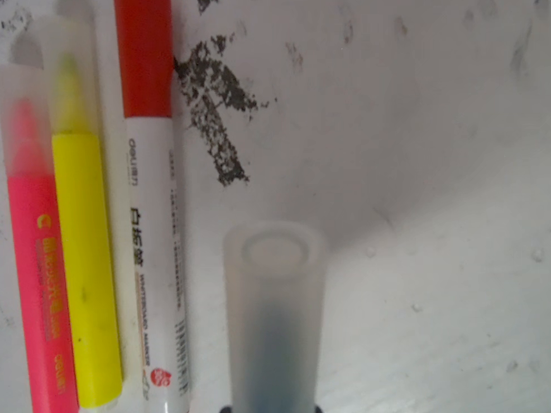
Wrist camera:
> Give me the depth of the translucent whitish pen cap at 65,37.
roughly 128 millimetres
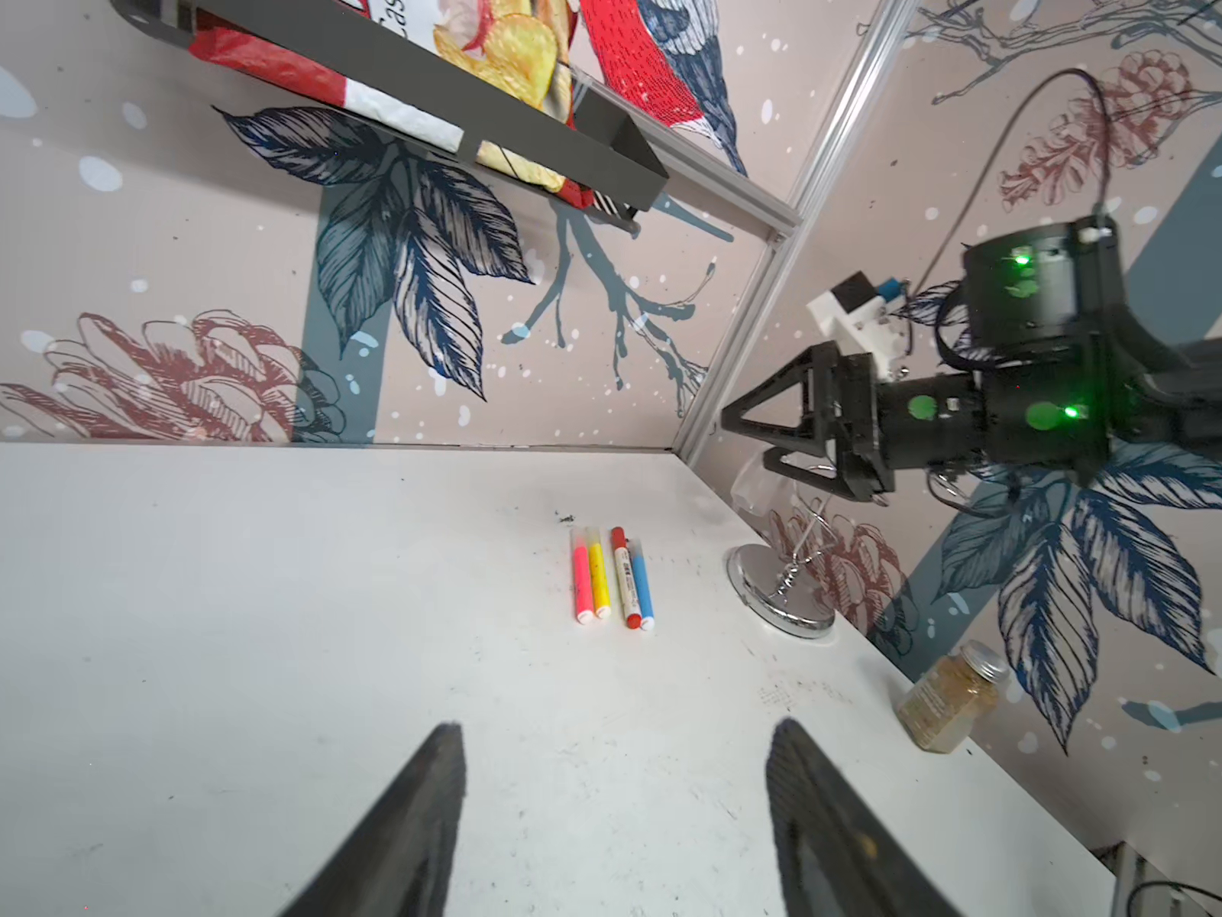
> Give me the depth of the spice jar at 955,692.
roughly 530 millimetres
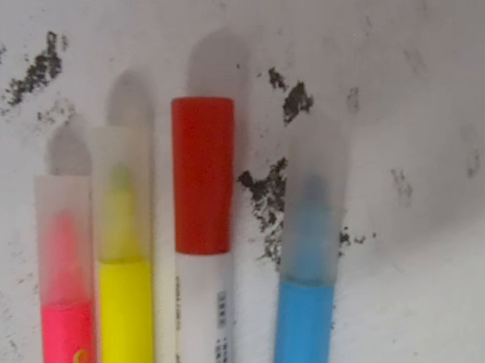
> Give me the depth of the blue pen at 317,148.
roughly 138 millimetres
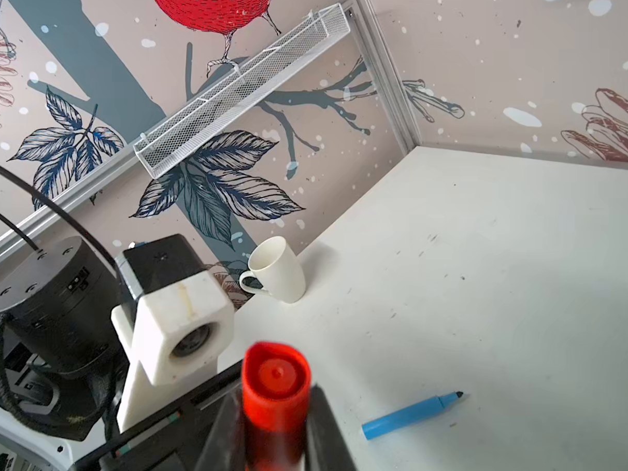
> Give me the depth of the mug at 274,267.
roughly 611 millimetres
